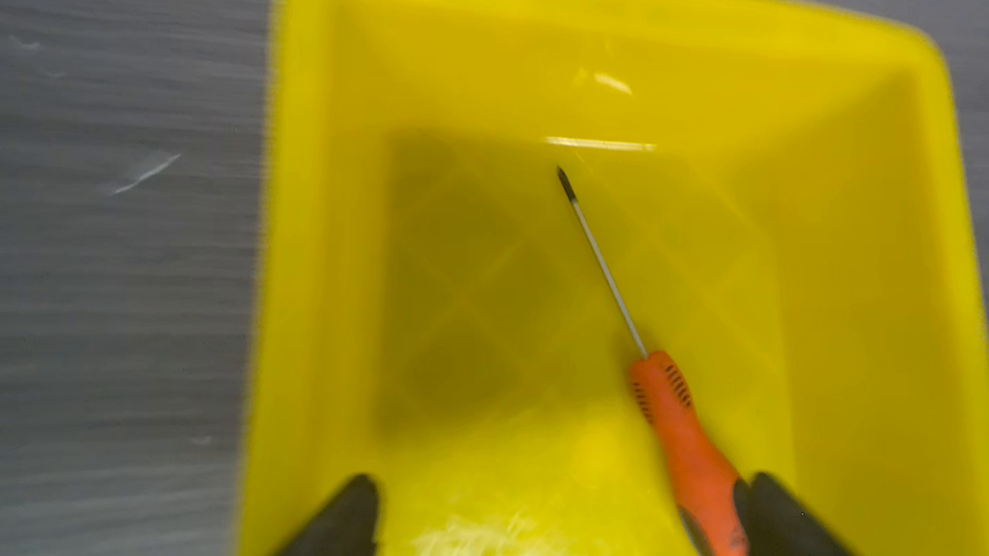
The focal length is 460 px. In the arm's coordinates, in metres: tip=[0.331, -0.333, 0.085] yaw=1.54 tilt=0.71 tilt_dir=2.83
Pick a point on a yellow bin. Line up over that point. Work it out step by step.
Yellow bin: at (744, 123)
Where the gripper would land: (502, 444)
Offset right in the image ≈ 0.084 m
Offset up in the image ≈ 0.106 m
Image right, in the arm's axes = (cos(yaw), sin(yaw)) = (cos(1.54), sin(1.54)) = (0.031, 1.000)
Image up, in the arm's axes = (-sin(yaw), cos(yaw)) = (-1.000, 0.031)
Move = offset right × image right + offset up × image up = 0.084 × (0.031, 1.000) + 0.106 × (-1.000, 0.031) = (-0.103, 0.087) m
New position = tip + move = (0.331, -0.333) + (-0.103, 0.087) = (0.228, -0.246) m
Length of the move = √((-0.103)² + 0.087²) = 0.135 m
Lined up to begin with (within 0.02 m)? 0.135 ≥ 0.02, so no
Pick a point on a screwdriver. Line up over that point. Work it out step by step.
Screwdriver: at (703, 476)
Where the gripper would land: (502, 444)
Offset right in the image ≈ 0.064 m
Offset up in the image ≈ -0.009 m
Image right, in the arm's axes = (cos(yaw), sin(yaw)) = (cos(1.54), sin(1.54)) = (0.031, 1.000)
Image up, in the arm's axes = (-sin(yaw), cos(yaw)) = (-1.000, 0.031)
Move = offset right × image right + offset up × image up = 0.064 × (0.031, 1.000) + (-0.009) × (-1.000, 0.031) = (0.011, 0.064) m
New position = tip + move = (0.331, -0.333) + (0.011, 0.064) = (0.342, -0.269) m
Length of the move = √(0.011² + 0.064²) = 0.065 m
Lined up to begin with (within 0.02 m)? 0.065 ≥ 0.02, so no
